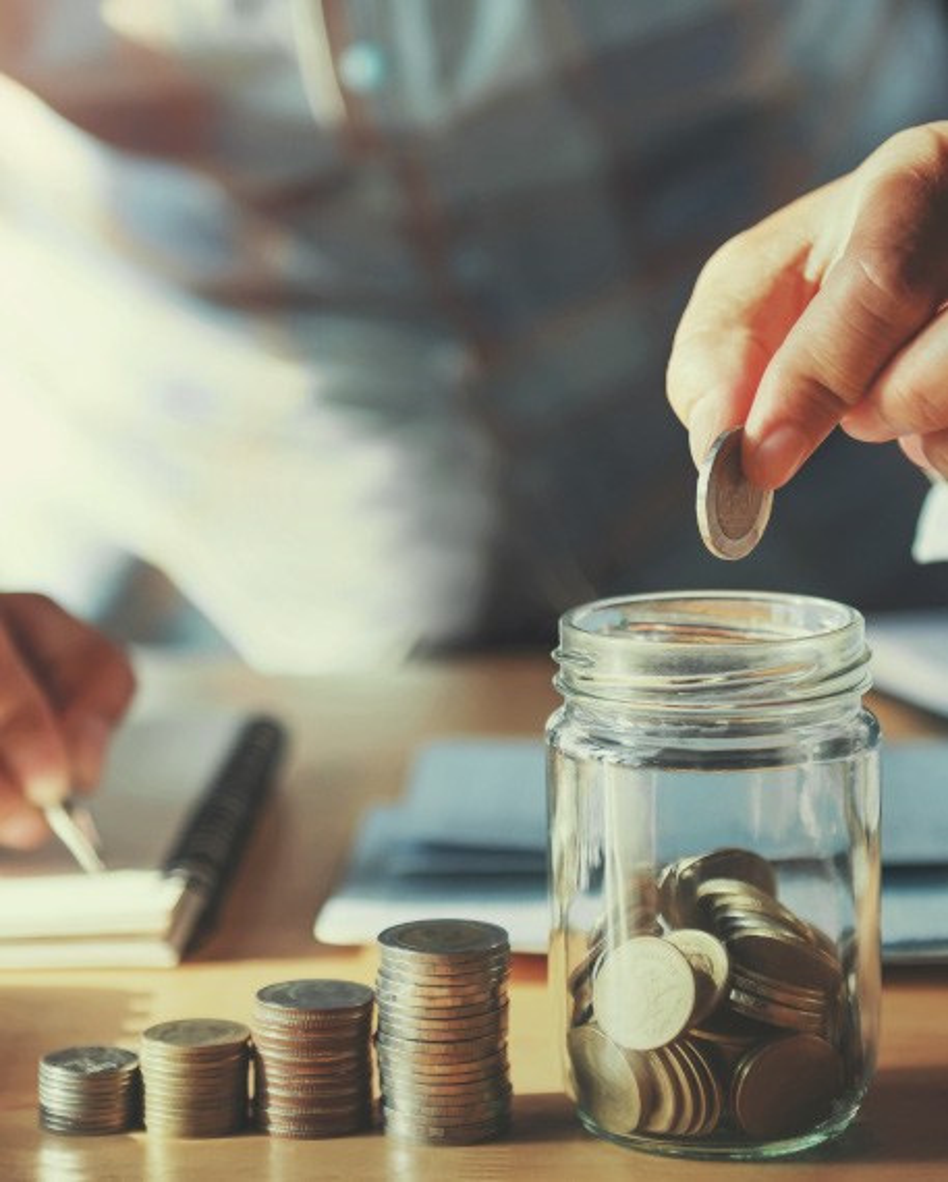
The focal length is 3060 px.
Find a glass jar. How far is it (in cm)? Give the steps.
Location: (714, 869)
Endpoints: (710, 596), (722, 1156)
Size in the image = sqrt((722 - 710)**2 + (1156 - 596)**2) = 560 px
True size ~ 11.0 cm
Depth = focal length * true size / size in the image = 3060 * 11.0 / 560 = 60.1 cm
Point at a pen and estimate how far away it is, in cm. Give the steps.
Location: (75, 832)
Endpoints: (59, 801), (100, 869)
Size in the image = sqrt((100 - 59)**2 + (869 - 801)**2) = 79 px
True size ~ 2.1 cm
Depth = focal length * true size / size in the image = 3060 * 2.1 / 79 = 81.3 cm
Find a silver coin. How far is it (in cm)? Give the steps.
Location: (729, 500)
Endpoints: (722, 432), (737, 556)
Size in the image = sqrt((737 - 722)**2 + (556 - 432)**2) = 125 px
True size ~ 2.7 cm
Depth = focal length * true size / size in the image = 3060 * 2.7 / 125 = 66.1 cm
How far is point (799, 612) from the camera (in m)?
0.630
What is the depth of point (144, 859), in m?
0.772
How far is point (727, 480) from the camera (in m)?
0.650
